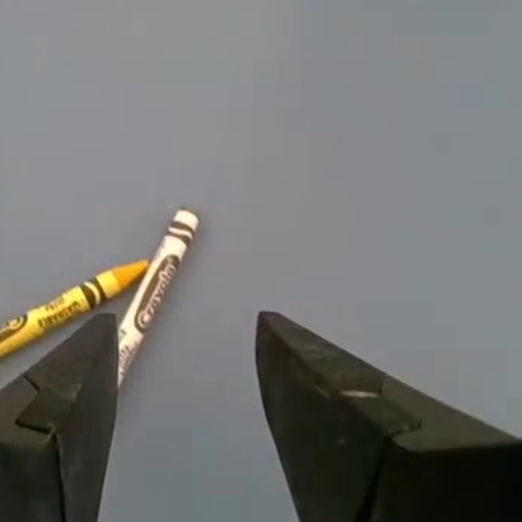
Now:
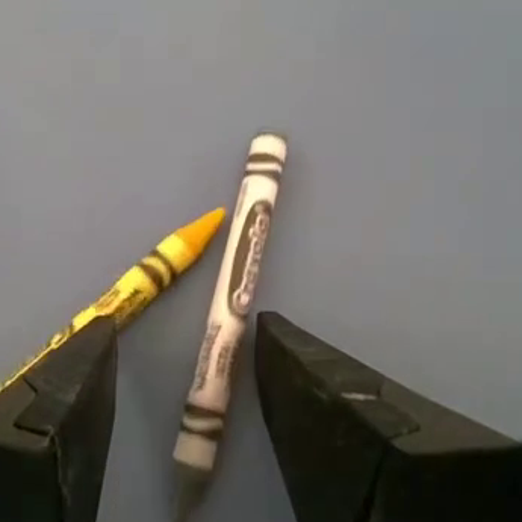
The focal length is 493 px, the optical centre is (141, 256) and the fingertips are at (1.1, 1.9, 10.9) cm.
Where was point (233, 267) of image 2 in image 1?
[143, 296]
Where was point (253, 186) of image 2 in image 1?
[169, 244]
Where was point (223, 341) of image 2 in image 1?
[124, 343]
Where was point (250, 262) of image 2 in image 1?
[155, 294]
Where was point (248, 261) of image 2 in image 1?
[154, 293]
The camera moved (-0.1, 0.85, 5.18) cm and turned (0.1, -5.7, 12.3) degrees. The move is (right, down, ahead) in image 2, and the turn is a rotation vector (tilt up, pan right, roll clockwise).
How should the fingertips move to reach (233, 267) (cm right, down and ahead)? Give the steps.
Same point in image 1: (143, 296)
Lens distortion: small
With the camera's turn undone = (143, 296) rotated by (-0.1, 5.7, -12.3) degrees = (201, 290)
Disparity in x = 201 - 233 = -32 px
Pixels from centre = 201 - 141 = 60 px
Depth = (focal length * move right - pixels from centre * move ahead) / disparity = (493 * (-0.1) - 60 * 5.18) / (-32) = (-49.3 - 310.8) / (-32) = -360.1 / (-32) = 11.3 cm
Right of the camera = (x - centre x) * depth / focal length = (233 - 141) * 11.3 / 493 = 2.1 cm
Down from the camera = (y - centre y) * depth / focal length = (267 - 256) * 11.3 / 493 = 0.3 cm
Offset = (right, down, depth) - fingertips = (2.1, 0.3, 11.3) - (1.1, 1.9, 10.9) = (1.0, -1.6, 0.4) cm
Between the fingers? maybe
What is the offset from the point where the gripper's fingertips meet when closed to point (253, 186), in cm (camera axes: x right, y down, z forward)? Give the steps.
Same point in image 1: (169, 244)
Lens distortion: small
With the camera's turn undone = (169, 244) rotated by (-0.1, 5.7, -12.3) degrees = (215, 234)
Disparity in y = 234 - 186 = 48 px
Pixels from centre = 234 - 256 = -22 px
Depth = (focal length * move down - pixels from centre * move ahead) / disparity = (493 * 0.85 - (-22) * 5.18) / 48 = (419.05 - (-113.96)) / 48 = 533.01 / 48 = 11.1 cm
Right of the camera = (x - centre x) * depth / focal length = (253 - 141) * 11.1 / 493 = 2.5 cm
Down from the camera = (y - centre y) * depth / focal length = (186 - 256) * 11.1 / 493 = -1.6 cm
Offset = (right, down, depth) - fingertips = (2.5, -1.6, 11.1) - (1.1, 1.9, 10.9) = (1.4, -3.5, 0.2) cm
Between the fingers? no
